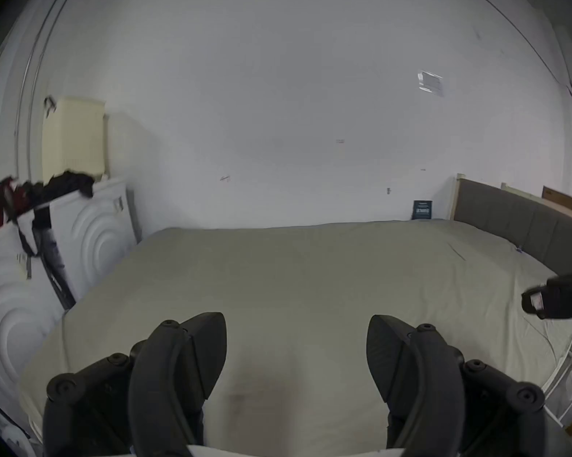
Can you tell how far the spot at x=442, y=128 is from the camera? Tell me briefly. The distance from the camera to the spot at x=442, y=128 is 1.041 metres.
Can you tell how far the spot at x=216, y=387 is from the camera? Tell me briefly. The distance from the camera to the spot at x=216, y=387 is 0.298 metres.
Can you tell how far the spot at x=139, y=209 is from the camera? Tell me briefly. The distance from the camera to the spot at x=139, y=209 is 1.096 metres.
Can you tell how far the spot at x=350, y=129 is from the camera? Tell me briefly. The distance from the camera to the spot at x=350, y=129 is 1.037 metres.
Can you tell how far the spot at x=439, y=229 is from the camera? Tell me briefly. The distance from the camera to the spot at x=439, y=229 is 0.980 metres.
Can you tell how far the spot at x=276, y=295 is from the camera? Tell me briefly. The distance from the camera to the spot at x=276, y=295 is 0.560 metres.
